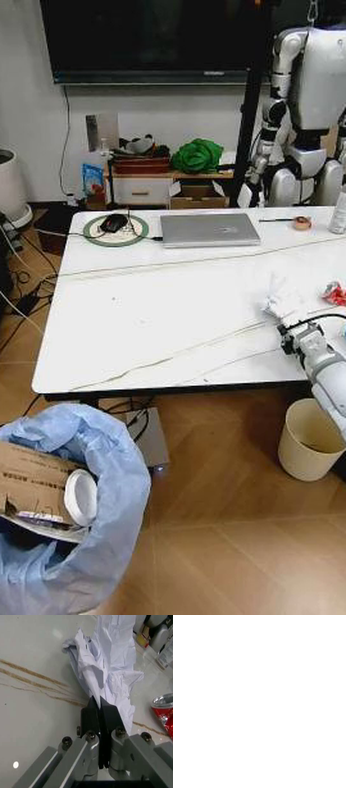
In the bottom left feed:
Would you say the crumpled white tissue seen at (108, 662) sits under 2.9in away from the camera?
No.
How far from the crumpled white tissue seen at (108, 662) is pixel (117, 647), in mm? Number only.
25
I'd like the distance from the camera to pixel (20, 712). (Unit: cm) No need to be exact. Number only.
9
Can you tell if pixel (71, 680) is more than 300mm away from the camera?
No.
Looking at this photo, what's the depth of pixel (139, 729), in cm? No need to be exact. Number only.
18
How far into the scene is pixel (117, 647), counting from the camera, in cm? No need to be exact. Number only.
17
